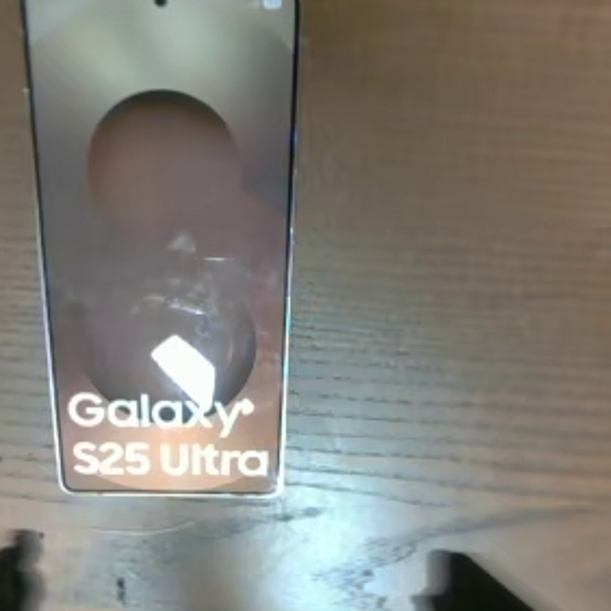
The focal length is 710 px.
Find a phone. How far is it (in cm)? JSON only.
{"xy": [163, 57], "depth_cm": 19.6}
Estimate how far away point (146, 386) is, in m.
0.231
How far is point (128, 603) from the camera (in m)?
0.275
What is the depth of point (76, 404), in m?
0.233
